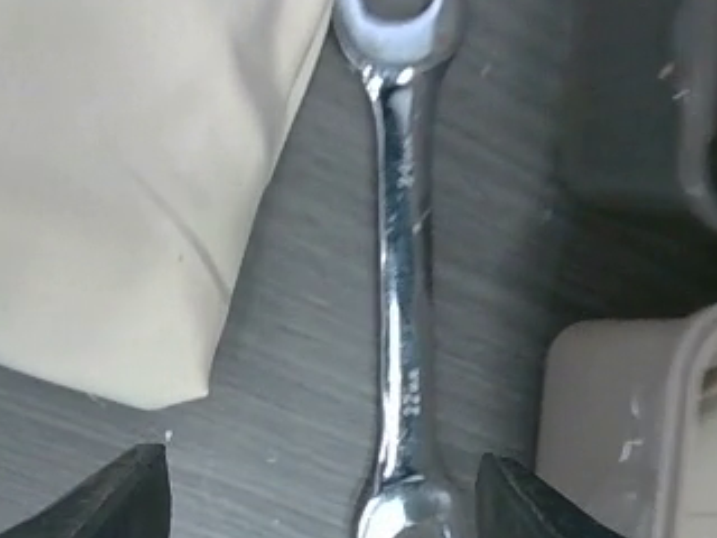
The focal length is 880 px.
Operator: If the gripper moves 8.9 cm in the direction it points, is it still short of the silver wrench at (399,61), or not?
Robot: yes
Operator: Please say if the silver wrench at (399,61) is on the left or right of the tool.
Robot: right
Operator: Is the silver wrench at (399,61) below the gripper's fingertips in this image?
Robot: no
